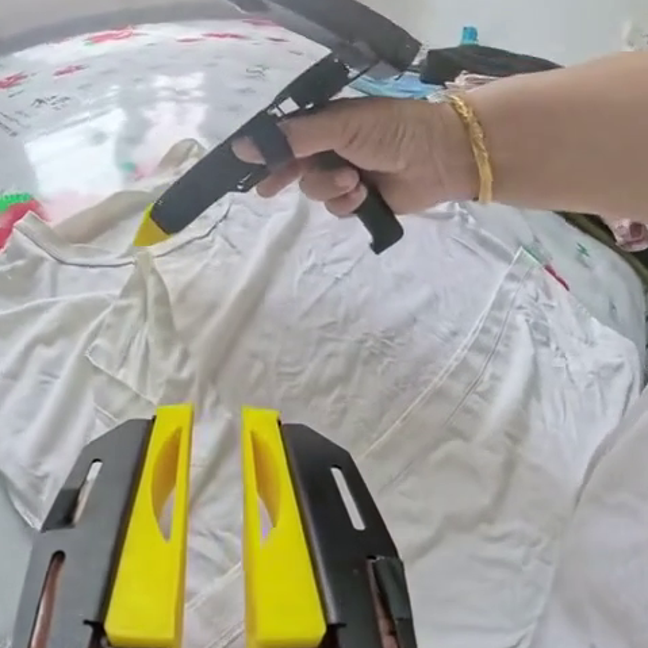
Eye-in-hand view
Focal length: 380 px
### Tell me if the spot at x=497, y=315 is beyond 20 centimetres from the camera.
yes

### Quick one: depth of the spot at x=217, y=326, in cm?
That's 29.9 centimetres.

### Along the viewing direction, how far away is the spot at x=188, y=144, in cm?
Approximately 48.4 centimetres.

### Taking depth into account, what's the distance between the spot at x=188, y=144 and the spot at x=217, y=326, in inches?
About 12.9 inches.

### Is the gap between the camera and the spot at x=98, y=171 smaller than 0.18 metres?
no

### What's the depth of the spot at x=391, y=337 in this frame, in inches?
It's roughly 13.5 inches from the lens.

